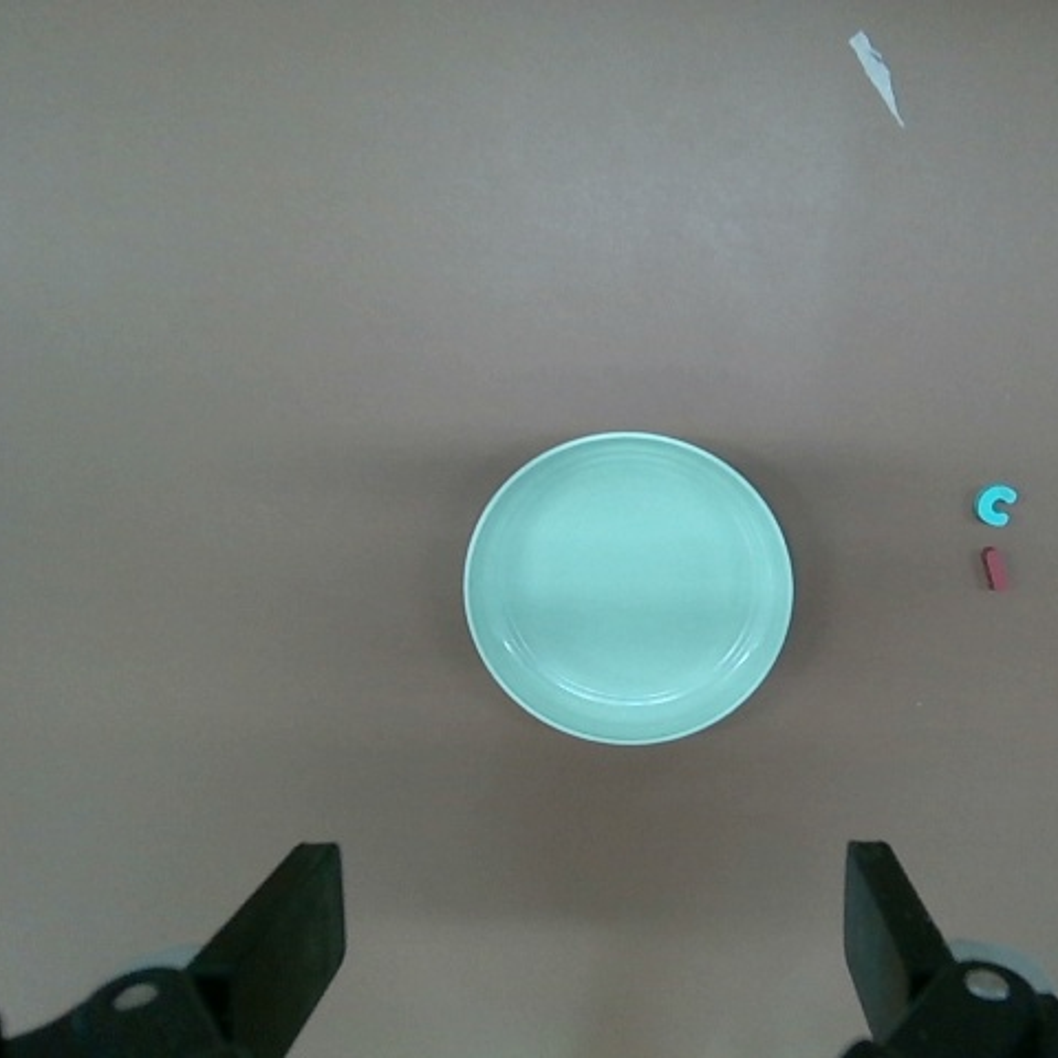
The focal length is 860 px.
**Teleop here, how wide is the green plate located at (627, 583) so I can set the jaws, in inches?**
7.8in

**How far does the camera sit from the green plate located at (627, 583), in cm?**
53.4cm

